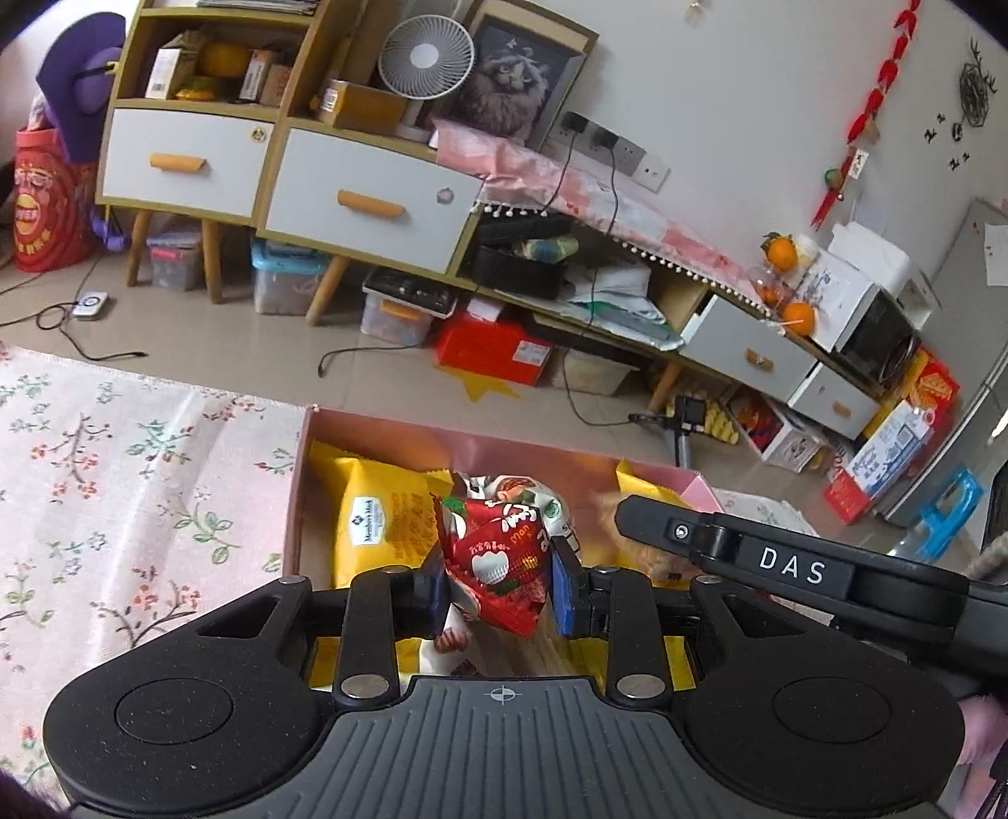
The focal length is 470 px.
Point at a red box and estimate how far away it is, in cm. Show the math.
Location: (498, 348)
Opposite edges: (440, 334), (546, 359)
Span in pixels = sqrt((546 - 440)^2 + (359 - 334)^2) = 109 px
True span: about 23.6 cm
Distance = focal length * true span / span in pixels = 470 * 23.6 / 109 = 101.8 cm
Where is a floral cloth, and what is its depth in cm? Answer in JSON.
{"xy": [145, 493], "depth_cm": 17.4}
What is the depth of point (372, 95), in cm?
62.4
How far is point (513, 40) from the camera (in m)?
0.75
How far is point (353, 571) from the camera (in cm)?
15.2
